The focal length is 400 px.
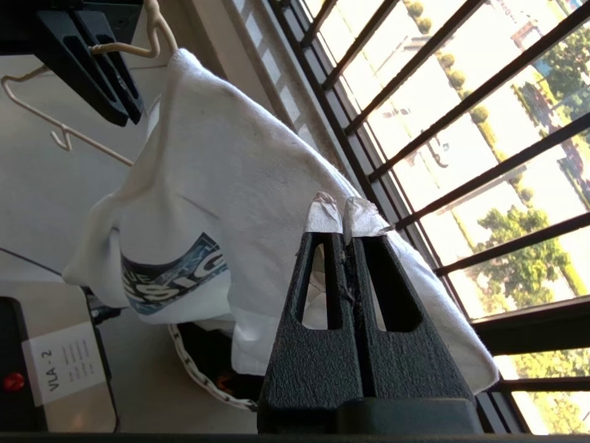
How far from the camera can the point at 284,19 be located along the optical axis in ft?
3.217

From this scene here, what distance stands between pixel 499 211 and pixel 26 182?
1.020 meters

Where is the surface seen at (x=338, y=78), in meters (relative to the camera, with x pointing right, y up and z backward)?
(0.098, 0.321, -0.895)

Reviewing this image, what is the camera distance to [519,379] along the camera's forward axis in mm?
768

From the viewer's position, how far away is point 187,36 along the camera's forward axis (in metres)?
1.259

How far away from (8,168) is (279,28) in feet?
2.383

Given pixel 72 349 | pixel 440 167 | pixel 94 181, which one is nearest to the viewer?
pixel 72 349

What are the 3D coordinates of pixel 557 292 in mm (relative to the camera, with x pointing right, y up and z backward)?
(449, -122, -663)

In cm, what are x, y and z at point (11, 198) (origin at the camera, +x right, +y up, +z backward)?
(-64.0, 5.2, -91.3)

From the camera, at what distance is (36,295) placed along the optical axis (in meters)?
0.581

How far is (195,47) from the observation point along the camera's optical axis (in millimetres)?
1260

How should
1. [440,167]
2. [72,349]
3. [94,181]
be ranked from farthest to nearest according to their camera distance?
[94,181] → [440,167] → [72,349]

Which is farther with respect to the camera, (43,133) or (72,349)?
(43,133)

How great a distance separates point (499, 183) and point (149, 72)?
1.005 m

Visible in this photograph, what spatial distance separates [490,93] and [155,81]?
936mm

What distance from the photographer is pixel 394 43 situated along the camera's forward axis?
77.7 cm

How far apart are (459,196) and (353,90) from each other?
0.360m

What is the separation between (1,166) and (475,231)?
1049 mm

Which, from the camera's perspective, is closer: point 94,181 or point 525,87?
point 525,87

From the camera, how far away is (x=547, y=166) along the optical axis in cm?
59.9

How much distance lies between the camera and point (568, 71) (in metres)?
0.536

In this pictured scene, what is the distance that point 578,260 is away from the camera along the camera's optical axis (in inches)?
24.13

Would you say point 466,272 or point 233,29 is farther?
point 233,29
